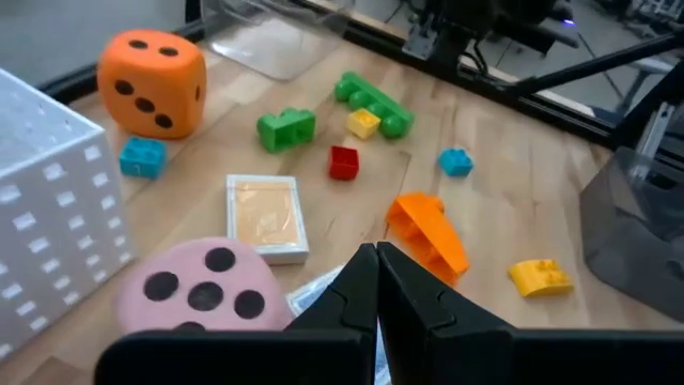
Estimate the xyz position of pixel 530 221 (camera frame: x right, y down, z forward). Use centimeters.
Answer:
(23.1, 3.3, 42.9)

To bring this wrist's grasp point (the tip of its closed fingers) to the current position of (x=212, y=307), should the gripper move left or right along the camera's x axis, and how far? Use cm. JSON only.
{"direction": "left", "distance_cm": 7.9}

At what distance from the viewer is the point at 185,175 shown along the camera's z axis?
336mm

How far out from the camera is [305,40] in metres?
0.479

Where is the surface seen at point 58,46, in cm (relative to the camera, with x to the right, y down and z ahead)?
(-145.9, -75.8, 174.2)

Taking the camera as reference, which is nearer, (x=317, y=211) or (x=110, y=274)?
(x=110, y=274)

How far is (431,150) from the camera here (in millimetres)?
482

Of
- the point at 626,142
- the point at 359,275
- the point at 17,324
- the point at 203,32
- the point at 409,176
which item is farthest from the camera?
the point at 626,142

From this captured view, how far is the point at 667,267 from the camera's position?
0.342 m

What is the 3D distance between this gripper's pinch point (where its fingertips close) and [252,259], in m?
0.117

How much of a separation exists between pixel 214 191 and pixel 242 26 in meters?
0.265

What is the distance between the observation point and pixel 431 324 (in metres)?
0.060

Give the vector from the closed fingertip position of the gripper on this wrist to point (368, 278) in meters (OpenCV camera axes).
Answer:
(-0.005, 0.000, -0.030)

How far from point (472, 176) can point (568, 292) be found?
17.5cm

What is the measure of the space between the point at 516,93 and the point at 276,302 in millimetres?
628

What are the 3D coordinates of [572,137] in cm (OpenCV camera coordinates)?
(42.0, -10.8, 63.6)

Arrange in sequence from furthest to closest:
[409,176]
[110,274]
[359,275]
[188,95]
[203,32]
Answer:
[203,32] → [409,176] → [188,95] → [110,274] → [359,275]

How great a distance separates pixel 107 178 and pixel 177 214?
105 millimetres

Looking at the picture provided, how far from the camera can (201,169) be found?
0.348 metres

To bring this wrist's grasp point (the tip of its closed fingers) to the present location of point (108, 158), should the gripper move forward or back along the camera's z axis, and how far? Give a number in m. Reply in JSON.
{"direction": "forward", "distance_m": 0.086}

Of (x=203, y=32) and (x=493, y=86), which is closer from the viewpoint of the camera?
(x=203, y=32)

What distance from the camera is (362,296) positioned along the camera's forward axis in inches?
2.76

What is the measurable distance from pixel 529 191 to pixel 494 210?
89 millimetres

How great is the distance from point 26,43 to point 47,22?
246 mm

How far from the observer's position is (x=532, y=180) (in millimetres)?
498

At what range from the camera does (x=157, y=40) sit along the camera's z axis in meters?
0.341

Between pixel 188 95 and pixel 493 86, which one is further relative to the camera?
pixel 493 86
